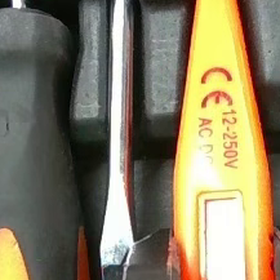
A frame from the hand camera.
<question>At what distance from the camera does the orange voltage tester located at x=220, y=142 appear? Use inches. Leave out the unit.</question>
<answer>3.7</answer>
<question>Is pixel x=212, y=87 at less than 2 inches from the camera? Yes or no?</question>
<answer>no</answer>
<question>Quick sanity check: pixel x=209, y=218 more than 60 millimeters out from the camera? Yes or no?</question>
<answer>yes</answer>
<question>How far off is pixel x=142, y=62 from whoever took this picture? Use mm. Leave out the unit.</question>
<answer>110</answer>
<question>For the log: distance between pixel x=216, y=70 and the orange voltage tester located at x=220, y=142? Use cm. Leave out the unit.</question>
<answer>1.4</answer>
